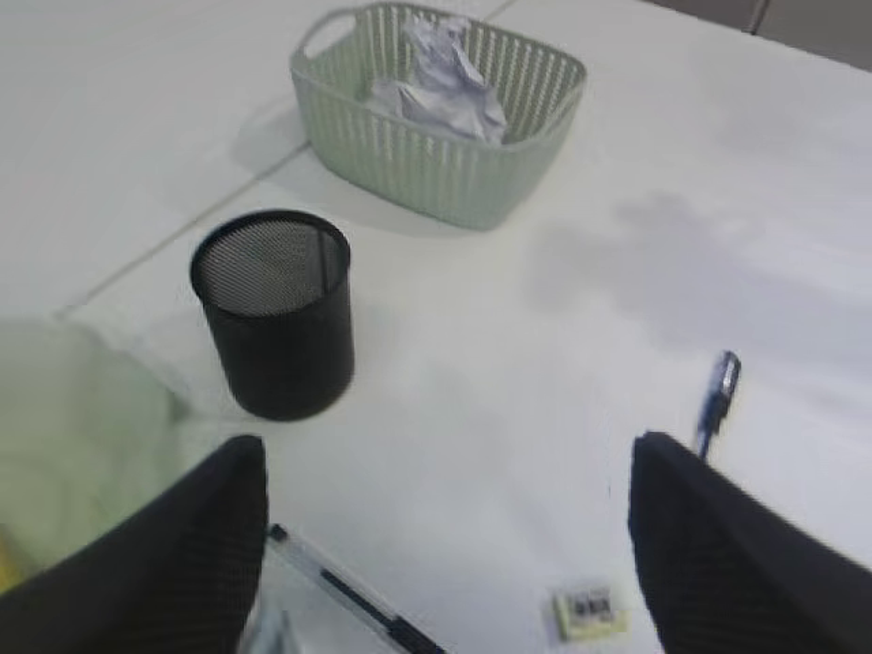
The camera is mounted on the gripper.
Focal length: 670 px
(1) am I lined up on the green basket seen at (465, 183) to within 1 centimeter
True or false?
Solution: False.
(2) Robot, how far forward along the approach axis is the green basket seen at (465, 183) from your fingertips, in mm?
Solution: Still 377 millimeters.
